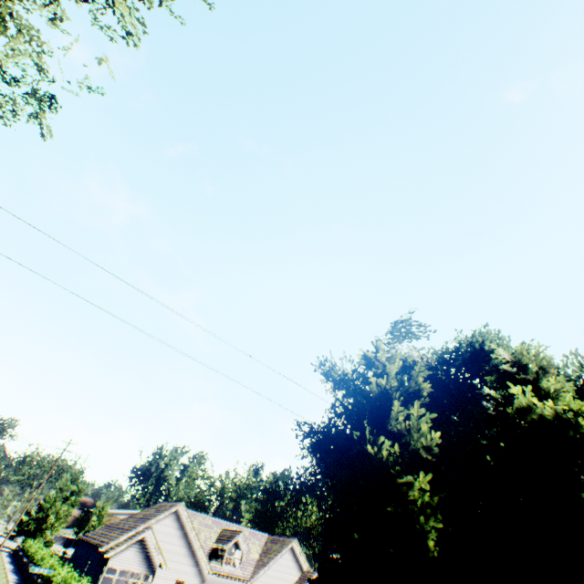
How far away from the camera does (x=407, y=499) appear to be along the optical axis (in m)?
6.83

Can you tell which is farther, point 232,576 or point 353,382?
point 232,576

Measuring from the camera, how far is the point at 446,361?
12156 millimetres

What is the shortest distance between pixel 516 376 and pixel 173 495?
9380 centimetres

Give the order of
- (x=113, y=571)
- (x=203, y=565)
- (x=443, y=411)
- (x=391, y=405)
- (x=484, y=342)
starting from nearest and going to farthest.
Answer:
(x=391, y=405), (x=443, y=411), (x=484, y=342), (x=203, y=565), (x=113, y=571)

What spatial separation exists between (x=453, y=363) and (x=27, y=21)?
77.6ft

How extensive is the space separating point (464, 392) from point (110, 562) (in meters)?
30.1

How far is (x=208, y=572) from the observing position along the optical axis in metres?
27.9

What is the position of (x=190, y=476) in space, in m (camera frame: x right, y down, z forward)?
(-27.53, 49.99, 79.00)

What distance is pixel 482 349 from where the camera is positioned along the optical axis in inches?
445

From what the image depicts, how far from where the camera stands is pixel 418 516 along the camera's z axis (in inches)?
250

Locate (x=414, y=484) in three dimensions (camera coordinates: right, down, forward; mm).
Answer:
(2880, 4507, 6852)

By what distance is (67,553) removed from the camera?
157 ft

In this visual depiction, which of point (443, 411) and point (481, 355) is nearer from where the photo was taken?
point (443, 411)

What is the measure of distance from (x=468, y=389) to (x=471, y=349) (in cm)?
149

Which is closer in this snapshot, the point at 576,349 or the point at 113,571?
the point at 576,349

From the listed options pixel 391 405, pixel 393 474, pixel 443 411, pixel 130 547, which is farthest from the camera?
pixel 130 547

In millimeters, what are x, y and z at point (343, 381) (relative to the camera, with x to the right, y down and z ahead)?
(2403, 4189, 13609)

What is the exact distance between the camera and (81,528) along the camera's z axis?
4359 cm

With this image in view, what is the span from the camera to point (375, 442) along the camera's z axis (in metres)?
8.16

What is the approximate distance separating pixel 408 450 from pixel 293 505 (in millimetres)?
74655

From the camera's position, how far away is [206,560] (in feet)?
91.8

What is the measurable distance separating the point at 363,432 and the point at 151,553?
2890cm
